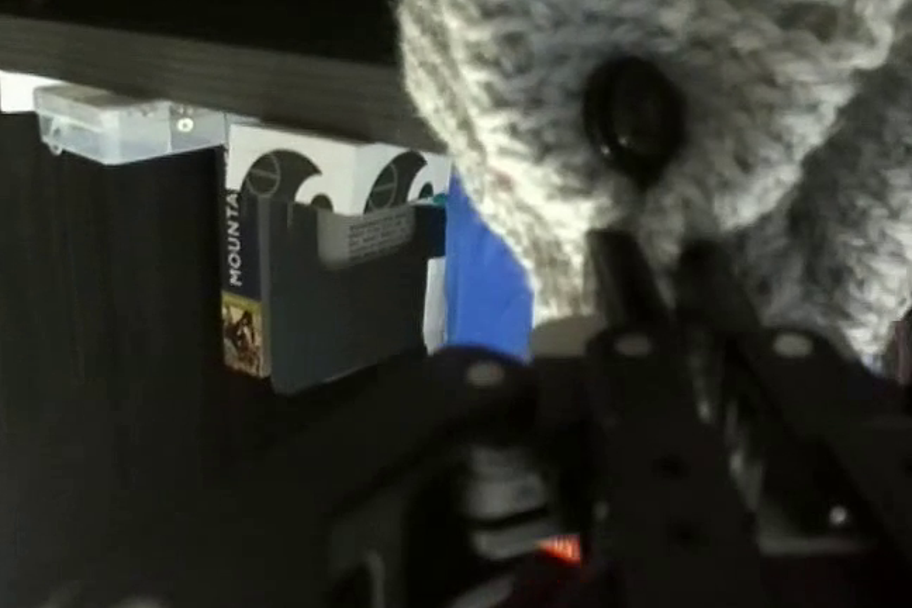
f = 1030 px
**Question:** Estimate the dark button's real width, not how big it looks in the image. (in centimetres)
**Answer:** 1.7 cm

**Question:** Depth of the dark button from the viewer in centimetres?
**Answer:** 15.5 cm

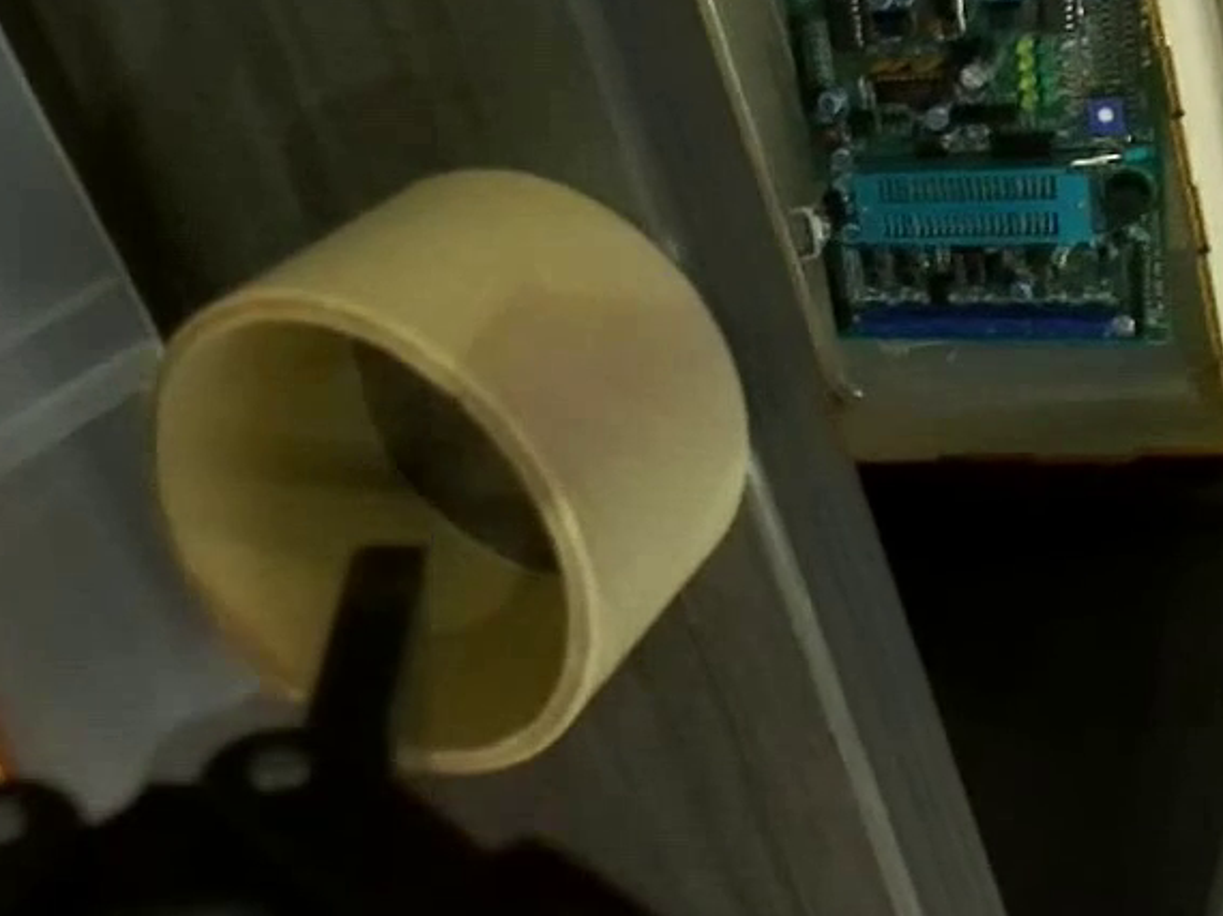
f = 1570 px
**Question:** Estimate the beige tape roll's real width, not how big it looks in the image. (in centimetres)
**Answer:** 5.9 cm

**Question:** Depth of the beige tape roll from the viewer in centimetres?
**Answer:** 16.3 cm

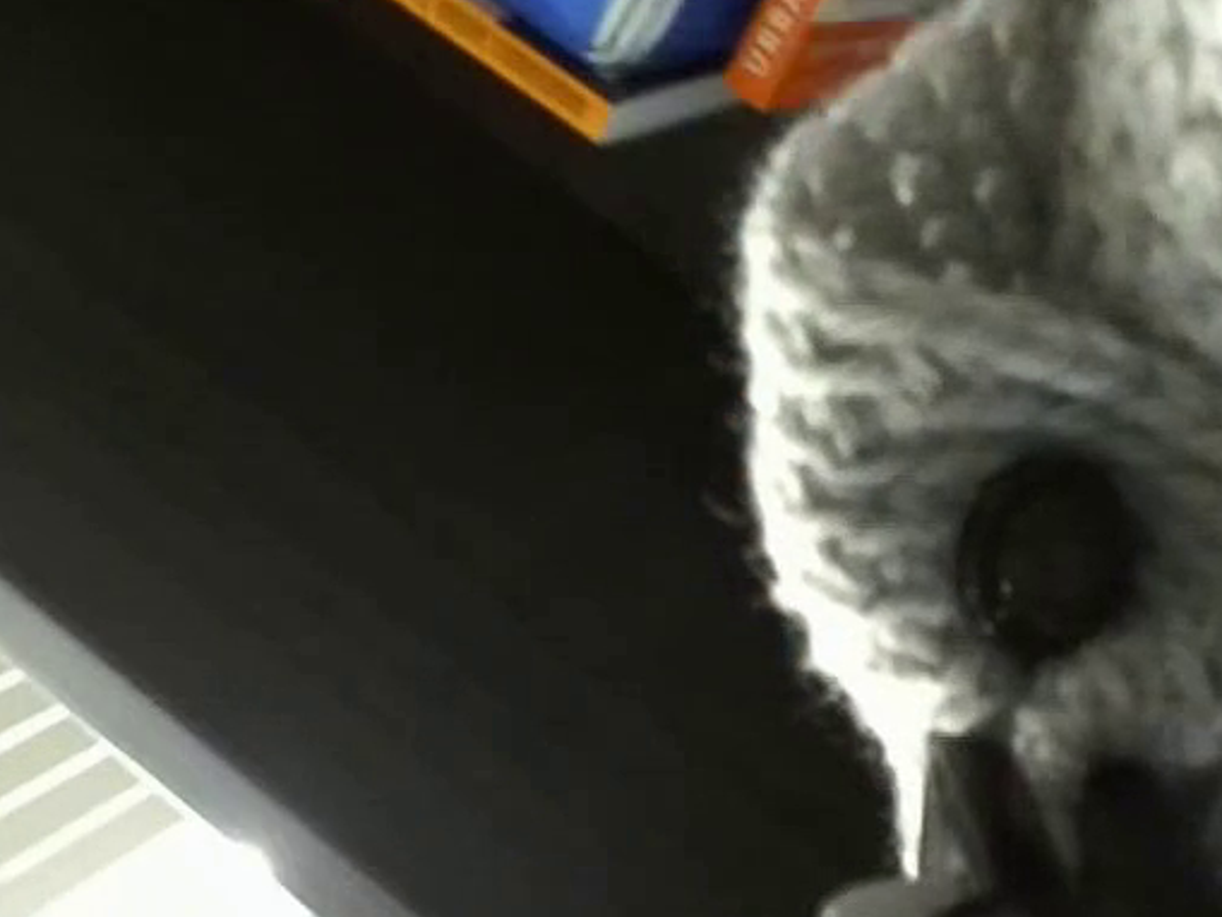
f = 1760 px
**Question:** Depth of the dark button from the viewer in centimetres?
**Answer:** 14.6 cm

